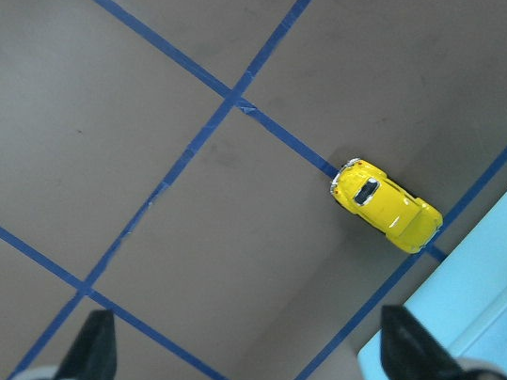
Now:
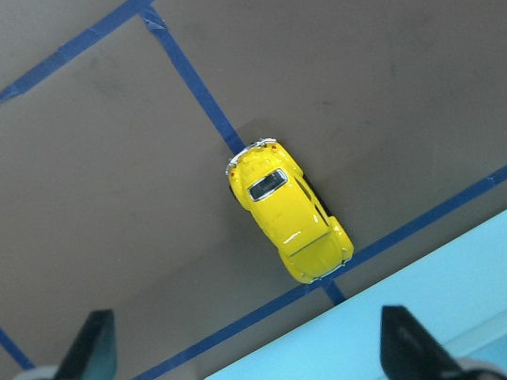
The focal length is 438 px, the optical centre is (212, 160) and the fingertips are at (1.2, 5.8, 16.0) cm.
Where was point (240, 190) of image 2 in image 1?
[346, 201]
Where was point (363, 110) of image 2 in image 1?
[412, 115]
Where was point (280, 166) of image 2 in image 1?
[370, 175]
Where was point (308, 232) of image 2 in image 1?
[406, 215]
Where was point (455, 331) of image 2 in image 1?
out of view
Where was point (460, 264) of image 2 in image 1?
out of view
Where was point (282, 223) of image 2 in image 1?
[386, 214]
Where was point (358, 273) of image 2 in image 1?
[450, 232]
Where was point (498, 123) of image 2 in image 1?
out of view
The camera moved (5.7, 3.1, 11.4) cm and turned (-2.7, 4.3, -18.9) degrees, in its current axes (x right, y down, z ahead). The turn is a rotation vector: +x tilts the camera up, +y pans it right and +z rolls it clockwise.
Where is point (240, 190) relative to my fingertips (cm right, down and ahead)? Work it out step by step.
Same point in image 1: (346, 201)
Lens distortion: small
Corrected for the turn = (346, 201) rotated by (2.7, -4.3, 18.9) degrees = (294, 215)
Parallax in x = 294 − 240 = 54 px
Pixels from centre = 294 − 212 = 82 px
Depth = (focal length × move right − pixels from centre × move ahead) ÷ parallax = (438 × 5.7 − 82 × 11.4) ÷ 54 = (2496.6 − 934.8) ÷ 54 = 1561.8 ÷ 54 = 28.9 cm
Right of the camera = (x − centre x) × depth ÷ focal length = (240 − 212) × 28.9 ÷ 438 = 1.8 cm
Down from the camera = (y − centre y) × depth ÷ focal length = (190 − 160) × 28.9 ÷ 438 = 2.0 cm
Offset = (right, down, depth) − fingertips = (1.8, 2.0, 28.9) − (1.2, 5.8, 16.0) = (0.6, -3.8, 12.9) cm
Between the fingers? no
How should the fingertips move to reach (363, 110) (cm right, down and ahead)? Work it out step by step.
Same point in image 1: (412, 115)
Lens distortion: small
Corrected for the turn = (412, 115) rotated by (2.7, -4.3, 18.9) degrees = (381, 156)
Parallax in y = 156 − 110 = 46 px
Pixels from centre = 156 − 160 = -4 px
Depth = (focal length × move down − pixels from centre × move ahead) ÷ parallax = (438 × 3.1 − (-4) × 11.4) ÷ 46 = (1357.8 − (-45.6)) ÷ 46 = 1403.4 ÷ 46 = 30.5 cm
Right of the camera = (x − centre x) × depth ÷ focal length = (363 − 212) × 30.5 ÷ 438 = 10.5 cm
Down from the camera = (y − centre y) × depth ÷ focal length = (110 − 160) × 30.5 ÷ 438 = -3.5 cm
Offset = (right, down, depth) − fingertips = (10.5, -3.5, 30.5) − (1.2, 5.8, 16.0) = (9.3, -9.3, 14.5) cm
Between the fingers? no
